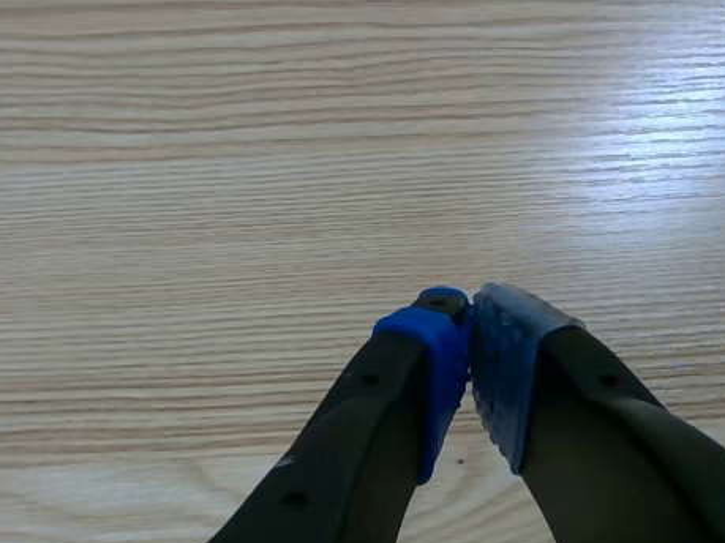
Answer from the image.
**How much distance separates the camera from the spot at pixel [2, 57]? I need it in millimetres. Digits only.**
205

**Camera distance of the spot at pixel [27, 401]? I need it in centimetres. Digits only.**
17.5

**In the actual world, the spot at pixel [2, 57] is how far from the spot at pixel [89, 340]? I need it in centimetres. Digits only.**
9.7

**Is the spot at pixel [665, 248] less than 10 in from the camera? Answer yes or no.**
Yes.

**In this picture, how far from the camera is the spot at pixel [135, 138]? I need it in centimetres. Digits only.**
19.3

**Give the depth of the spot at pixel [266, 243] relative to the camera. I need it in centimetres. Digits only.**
18.0

